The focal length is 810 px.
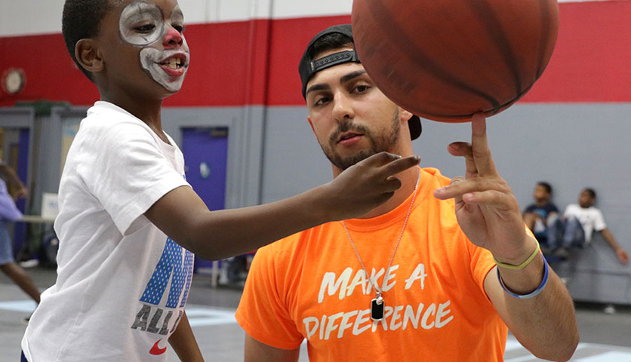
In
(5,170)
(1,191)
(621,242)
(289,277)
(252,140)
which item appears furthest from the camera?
(252,140)

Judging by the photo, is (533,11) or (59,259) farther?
(59,259)

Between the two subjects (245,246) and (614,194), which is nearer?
(245,246)

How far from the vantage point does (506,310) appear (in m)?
1.56

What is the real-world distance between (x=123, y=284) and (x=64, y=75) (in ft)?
45.8

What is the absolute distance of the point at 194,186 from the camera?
13029mm

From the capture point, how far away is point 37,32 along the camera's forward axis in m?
15.3

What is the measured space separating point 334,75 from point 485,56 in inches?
21.4

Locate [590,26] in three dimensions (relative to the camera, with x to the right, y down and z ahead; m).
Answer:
(3.62, -2.04, 10.49)

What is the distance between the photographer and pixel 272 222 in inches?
52.4

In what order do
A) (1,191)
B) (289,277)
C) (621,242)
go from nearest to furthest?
1. (289,277)
2. (1,191)
3. (621,242)

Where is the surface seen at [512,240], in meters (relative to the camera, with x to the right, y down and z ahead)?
(0.34, 0.10, 1.39)

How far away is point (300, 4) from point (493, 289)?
11320 mm

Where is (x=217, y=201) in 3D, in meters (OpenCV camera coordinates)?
(-1.58, 0.33, 13.08)

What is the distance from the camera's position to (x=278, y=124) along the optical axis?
12.7 meters

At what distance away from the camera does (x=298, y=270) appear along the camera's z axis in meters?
1.93

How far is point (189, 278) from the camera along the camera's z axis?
1939 millimetres

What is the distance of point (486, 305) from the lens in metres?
1.76

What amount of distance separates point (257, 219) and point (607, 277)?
9.79 metres

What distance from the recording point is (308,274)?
189 cm

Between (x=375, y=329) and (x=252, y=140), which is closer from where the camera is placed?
(x=375, y=329)

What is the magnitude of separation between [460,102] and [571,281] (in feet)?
32.0

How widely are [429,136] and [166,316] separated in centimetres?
981
